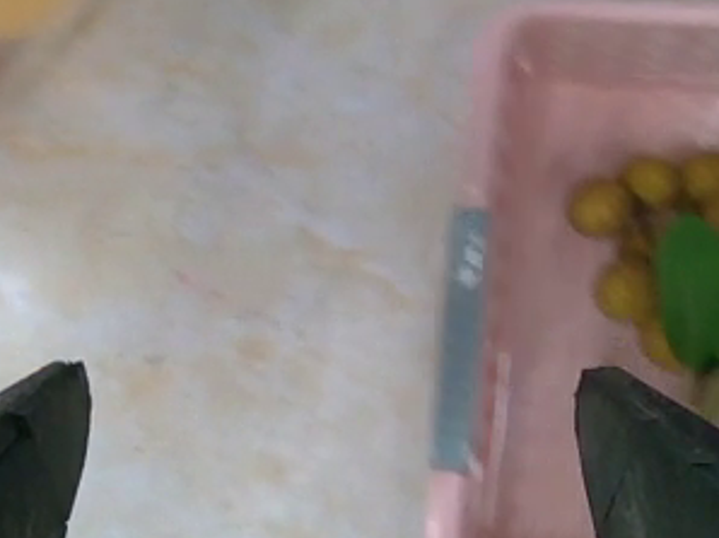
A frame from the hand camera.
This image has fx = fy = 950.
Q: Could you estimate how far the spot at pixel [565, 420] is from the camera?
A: Approximately 14 inches
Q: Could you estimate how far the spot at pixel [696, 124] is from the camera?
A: Approximately 14 inches
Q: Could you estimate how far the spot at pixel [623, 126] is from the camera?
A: Approximately 14 inches
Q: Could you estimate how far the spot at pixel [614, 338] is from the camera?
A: Approximately 14 inches
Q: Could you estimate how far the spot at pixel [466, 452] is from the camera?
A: Approximately 11 inches
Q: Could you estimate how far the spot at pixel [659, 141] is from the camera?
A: Approximately 14 inches
